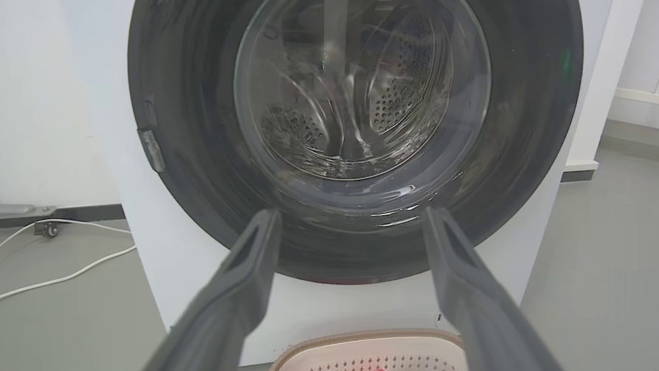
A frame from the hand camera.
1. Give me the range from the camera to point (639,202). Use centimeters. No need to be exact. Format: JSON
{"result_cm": 107}
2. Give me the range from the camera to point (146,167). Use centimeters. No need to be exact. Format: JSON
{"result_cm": 44}
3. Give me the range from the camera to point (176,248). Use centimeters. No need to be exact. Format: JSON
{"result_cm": 50}
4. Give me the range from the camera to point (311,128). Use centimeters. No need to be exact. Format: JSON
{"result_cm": 48}
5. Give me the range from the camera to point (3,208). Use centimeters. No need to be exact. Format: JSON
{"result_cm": 108}
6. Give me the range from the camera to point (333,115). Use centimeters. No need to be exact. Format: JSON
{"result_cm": 48}
